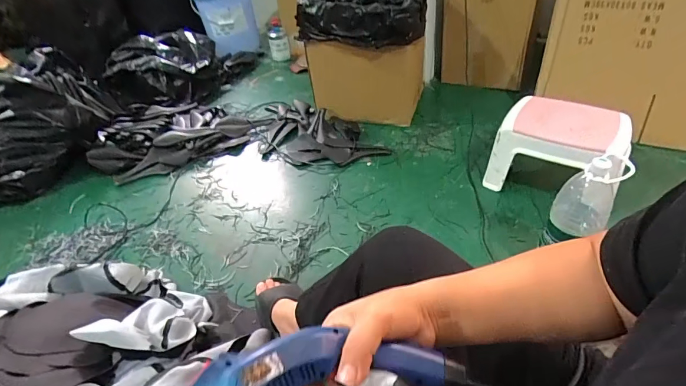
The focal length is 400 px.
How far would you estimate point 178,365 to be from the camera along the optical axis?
0.705 metres

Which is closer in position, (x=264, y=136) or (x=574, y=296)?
(x=574, y=296)

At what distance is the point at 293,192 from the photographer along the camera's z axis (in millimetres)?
1231

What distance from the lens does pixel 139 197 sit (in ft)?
4.188

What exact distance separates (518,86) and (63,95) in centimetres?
162.2

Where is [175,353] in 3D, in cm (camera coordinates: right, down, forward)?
(-31.4, 30.1, 74.2)

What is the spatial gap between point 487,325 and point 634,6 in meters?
1.222

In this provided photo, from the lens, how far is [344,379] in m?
0.292

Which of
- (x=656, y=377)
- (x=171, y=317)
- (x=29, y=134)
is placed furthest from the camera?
(x=29, y=134)

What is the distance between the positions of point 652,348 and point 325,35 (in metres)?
1.185

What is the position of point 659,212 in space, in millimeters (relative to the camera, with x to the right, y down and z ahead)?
(231, 14, 289)

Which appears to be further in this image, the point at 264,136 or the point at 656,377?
the point at 264,136

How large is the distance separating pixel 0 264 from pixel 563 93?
173.8 cm

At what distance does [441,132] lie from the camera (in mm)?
1394

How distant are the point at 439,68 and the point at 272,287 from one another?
126.1 cm

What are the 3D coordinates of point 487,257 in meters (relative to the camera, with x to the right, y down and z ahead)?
(0.356, 0.159, 0.974)

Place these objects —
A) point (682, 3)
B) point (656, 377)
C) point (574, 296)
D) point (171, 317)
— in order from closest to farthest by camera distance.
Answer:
point (656, 377)
point (574, 296)
point (171, 317)
point (682, 3)

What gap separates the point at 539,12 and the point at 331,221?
1.174m

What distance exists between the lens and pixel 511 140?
103.9cm

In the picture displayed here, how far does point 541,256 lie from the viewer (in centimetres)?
37.0

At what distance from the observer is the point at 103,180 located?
4.368 ft

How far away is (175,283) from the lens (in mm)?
1004

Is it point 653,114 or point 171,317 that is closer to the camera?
point 171,317
